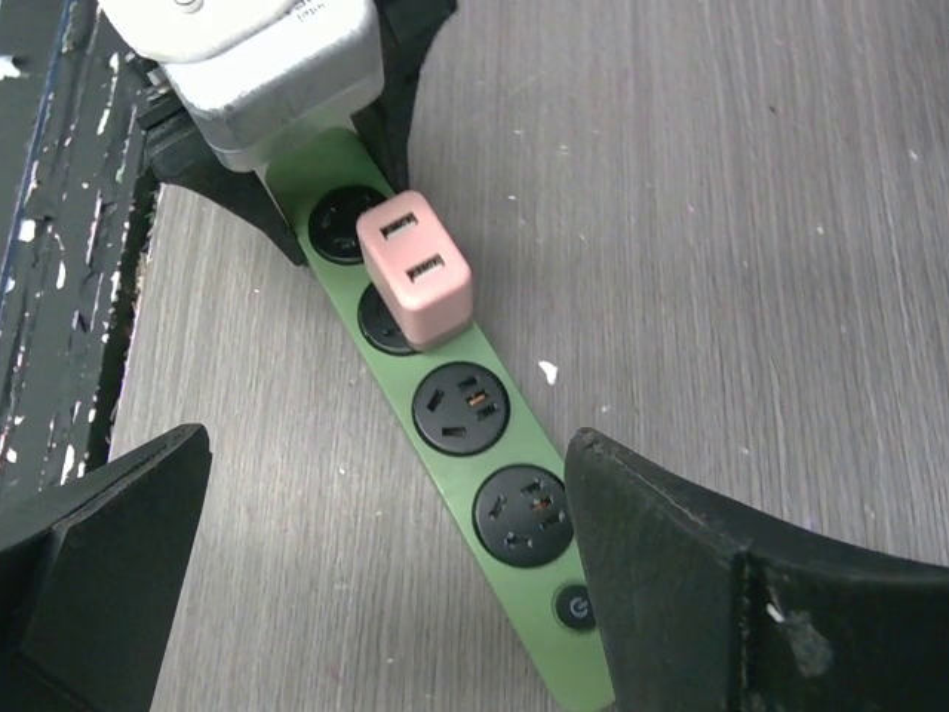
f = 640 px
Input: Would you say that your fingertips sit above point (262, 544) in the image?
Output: Yes.
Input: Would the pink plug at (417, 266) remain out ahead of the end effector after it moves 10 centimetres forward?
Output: no
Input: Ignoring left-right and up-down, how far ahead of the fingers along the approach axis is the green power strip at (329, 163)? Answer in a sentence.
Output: Ignoring sideways offset, the green power strip at (329, 163) is ahead of the fingertips along the tool axis by 16 centimetres.
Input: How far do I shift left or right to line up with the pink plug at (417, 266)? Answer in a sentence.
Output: With respect to the gripper tips, the lateral displacement of the pink plug at (417, 266) is 1 centimetre right.
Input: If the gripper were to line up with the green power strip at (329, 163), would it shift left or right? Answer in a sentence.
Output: Measured against the claw, the green power strip at (329, 163) lies left.
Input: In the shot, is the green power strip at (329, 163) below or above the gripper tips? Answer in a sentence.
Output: The green power strip at (329, 163) appears above the gripper tips in the shot.
